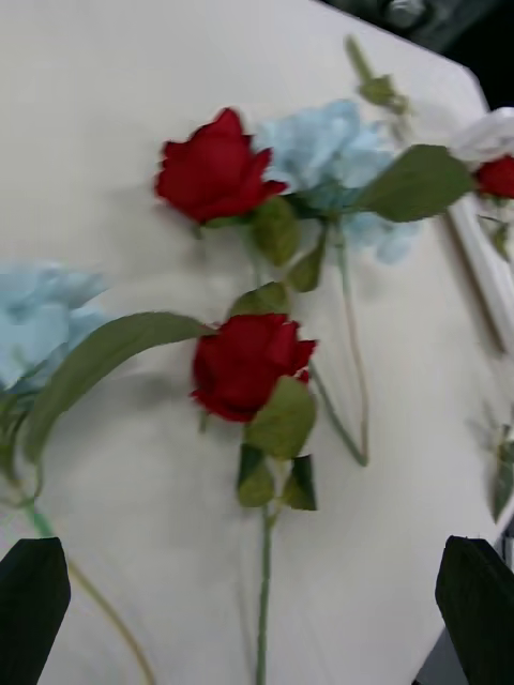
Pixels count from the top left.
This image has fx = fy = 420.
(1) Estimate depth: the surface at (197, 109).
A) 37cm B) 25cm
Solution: A
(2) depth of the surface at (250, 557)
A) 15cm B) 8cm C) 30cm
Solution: C
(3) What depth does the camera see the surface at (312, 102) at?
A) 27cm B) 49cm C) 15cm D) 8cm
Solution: B
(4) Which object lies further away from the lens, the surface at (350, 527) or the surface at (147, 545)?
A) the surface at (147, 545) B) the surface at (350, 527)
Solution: B
